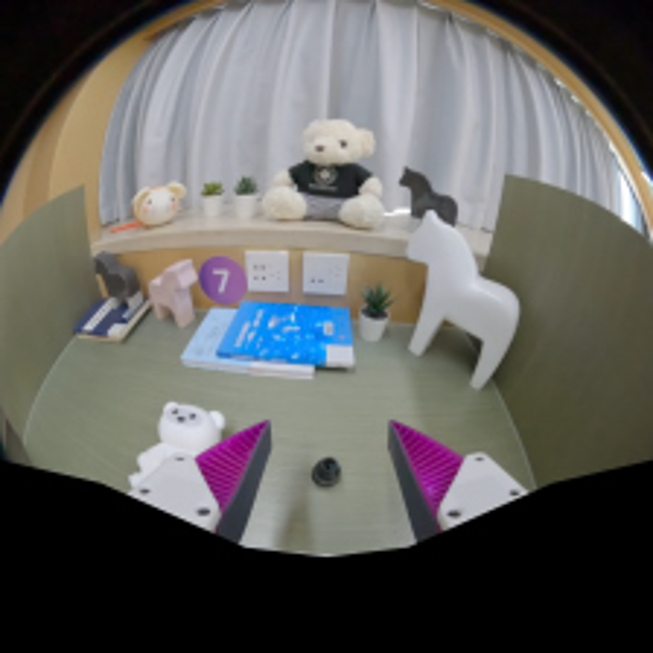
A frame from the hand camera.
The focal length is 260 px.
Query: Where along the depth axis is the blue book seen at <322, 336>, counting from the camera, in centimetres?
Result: 46.0 cm
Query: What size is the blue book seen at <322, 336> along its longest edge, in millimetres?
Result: 230 mm
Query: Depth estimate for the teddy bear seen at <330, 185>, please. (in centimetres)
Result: 46.6 cm
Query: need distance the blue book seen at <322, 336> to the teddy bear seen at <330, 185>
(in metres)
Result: 0.307 m
